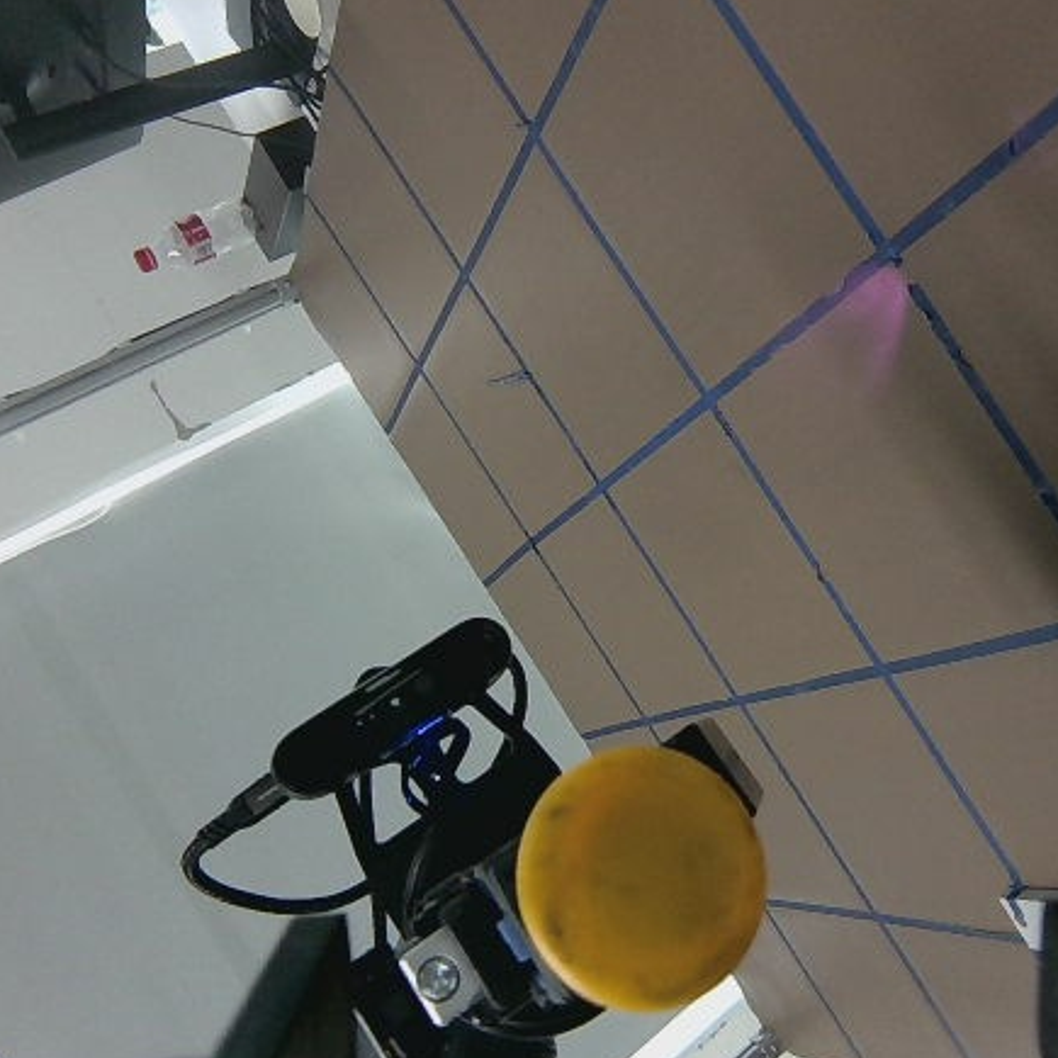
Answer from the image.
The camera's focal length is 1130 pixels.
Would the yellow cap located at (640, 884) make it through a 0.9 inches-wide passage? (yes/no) No.
